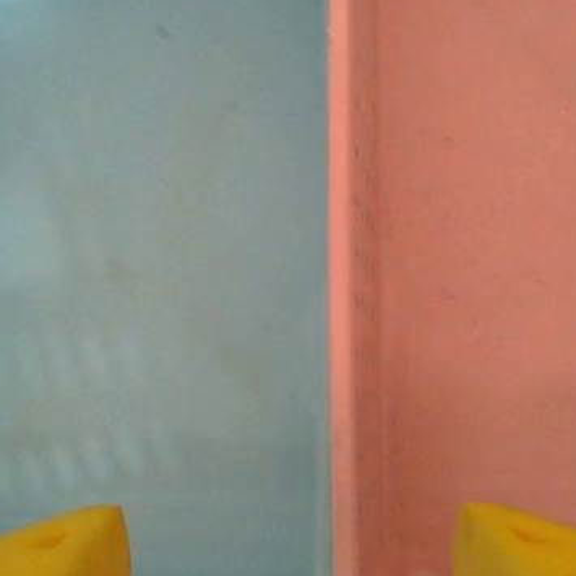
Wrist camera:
**Question:** What is the up/down distance the TCP must travel in the tool frame to align with the pink plastic basket at [568, 83] (cm)?
**Answer:** Up: 3.9 cm

**Question:** How far must I translate sideways so my jaws align with the smooth blue plastic basket at [46, 128] (cm)?
**Answer:** Left: 10.7 cm

**Question:** Where's the pink plastic basket at [568, 83] relative to the claw, left or right?
**Answer:** Right

**Question:** Along the approach vector, what's the offset from the TCP to the smooth blue plastic basket at [46, 128] (cm)?
**Answer:** 22.2 cm

**Question:** For the smooth blue plastic basket at [46, 128], give the up-or-down offset from the gripper's boresight in the wrist image. [cm]
**Answer:** Up: 1.4 cm

